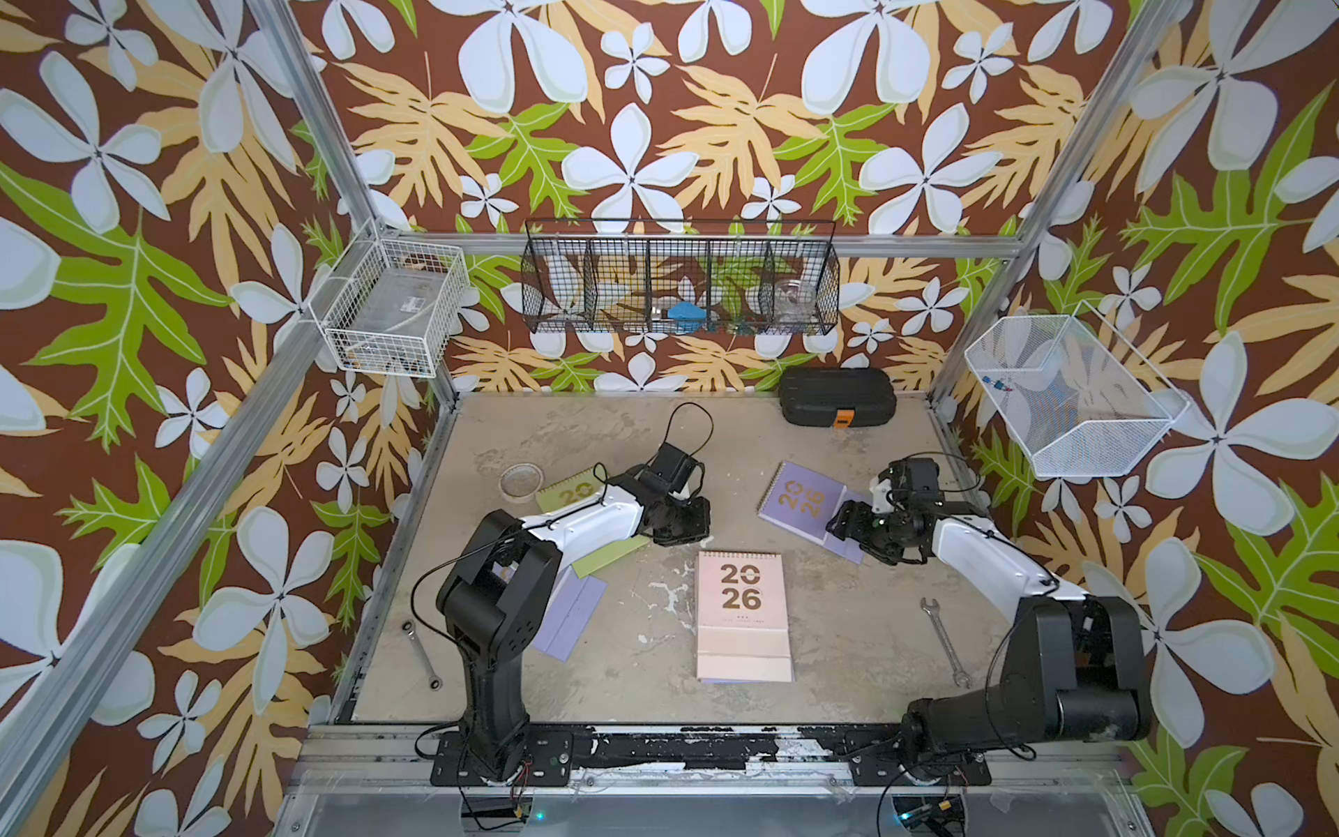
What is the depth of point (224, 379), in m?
0.63
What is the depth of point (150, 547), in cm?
52.1
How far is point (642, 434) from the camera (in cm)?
116.5
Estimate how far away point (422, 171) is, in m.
0.87
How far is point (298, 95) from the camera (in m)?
0.76
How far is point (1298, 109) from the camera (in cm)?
54.2
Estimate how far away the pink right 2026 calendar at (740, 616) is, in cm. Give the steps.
Endpoints: (735, 549), (745, 684)
Actual size ≈ 22.1 cm
Size in pixels = √((745 - 735)² + (684 - 549)²) = 135 px
Focal length ≈ 510 px
Distance from the camera = focal length × actual size / size in pixels = 510 × 22.1 / 135 = 83.5 cm
